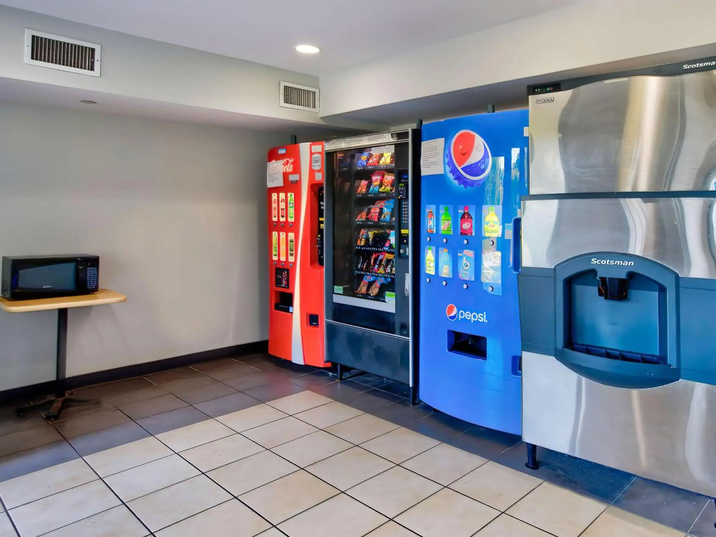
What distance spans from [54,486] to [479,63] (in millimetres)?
3554

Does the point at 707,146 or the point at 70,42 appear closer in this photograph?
the point at 707,146

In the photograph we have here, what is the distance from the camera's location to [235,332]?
518cm

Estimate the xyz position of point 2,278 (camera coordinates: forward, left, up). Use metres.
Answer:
(3.77, 2.56, -0.07)

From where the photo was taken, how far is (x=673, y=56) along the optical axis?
9.12 feet

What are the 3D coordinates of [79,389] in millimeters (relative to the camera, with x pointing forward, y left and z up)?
(4192, 2236, -975)

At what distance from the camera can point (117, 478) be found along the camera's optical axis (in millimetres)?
2740

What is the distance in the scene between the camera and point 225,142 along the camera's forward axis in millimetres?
4974

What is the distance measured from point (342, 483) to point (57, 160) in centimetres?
326

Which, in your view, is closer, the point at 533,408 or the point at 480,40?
the point at 533,408

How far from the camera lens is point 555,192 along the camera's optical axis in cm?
251

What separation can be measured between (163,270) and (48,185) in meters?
1.12

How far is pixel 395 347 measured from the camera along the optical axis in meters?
3.79

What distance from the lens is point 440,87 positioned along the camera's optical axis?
3.76 m

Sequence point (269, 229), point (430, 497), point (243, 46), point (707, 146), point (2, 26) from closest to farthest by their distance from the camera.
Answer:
1. point (707, 146)
2. point (430, 497)
3. point (2, 26)
4. point (243, 46)
5. point (269, 229)

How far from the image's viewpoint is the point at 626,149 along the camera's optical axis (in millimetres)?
2253

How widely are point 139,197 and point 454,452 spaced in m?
3.31

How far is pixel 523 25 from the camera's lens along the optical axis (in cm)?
324

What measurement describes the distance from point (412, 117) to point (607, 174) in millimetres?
2832

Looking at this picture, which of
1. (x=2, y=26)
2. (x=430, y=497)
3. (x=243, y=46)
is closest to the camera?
(x=430, y=497)

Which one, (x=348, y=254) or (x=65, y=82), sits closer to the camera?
(x=65, y=82)

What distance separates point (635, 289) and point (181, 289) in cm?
380

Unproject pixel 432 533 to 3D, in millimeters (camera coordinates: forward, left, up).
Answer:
(2210, -320, -1139)
